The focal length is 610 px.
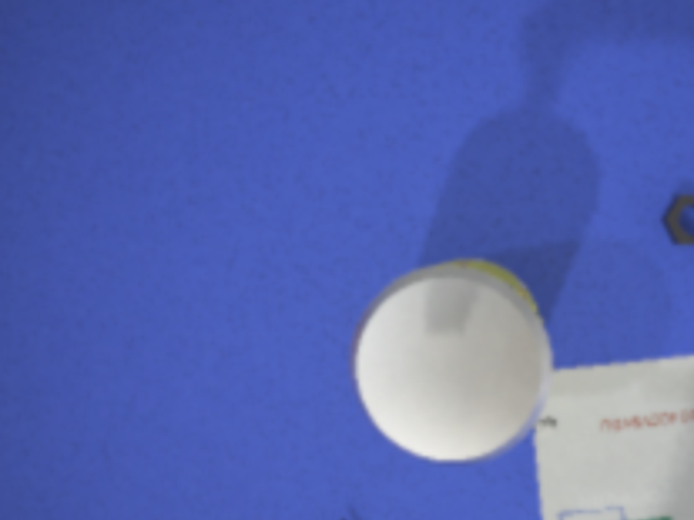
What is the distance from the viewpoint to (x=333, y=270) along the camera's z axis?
1.097 feet

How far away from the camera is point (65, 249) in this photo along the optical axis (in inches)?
15.14

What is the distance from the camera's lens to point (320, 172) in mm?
335

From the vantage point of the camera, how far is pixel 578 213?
0.30 metres

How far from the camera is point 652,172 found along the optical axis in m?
0.29

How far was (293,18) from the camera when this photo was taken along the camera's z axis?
33.9 cm
